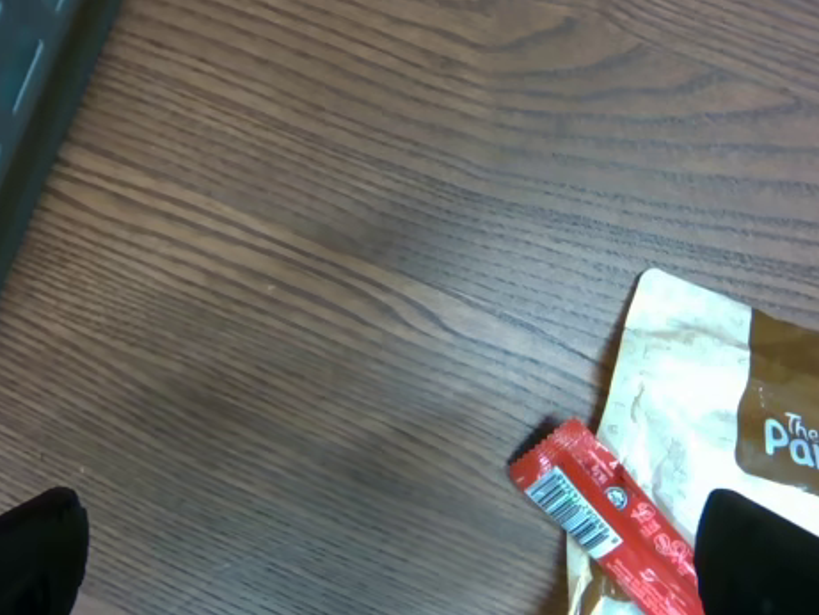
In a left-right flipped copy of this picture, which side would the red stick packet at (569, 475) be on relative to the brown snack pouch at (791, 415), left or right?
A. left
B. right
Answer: B. right
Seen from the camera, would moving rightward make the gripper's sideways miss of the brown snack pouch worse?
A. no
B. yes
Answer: A. no
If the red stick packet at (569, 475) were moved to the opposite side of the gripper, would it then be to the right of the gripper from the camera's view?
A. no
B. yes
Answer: A. no
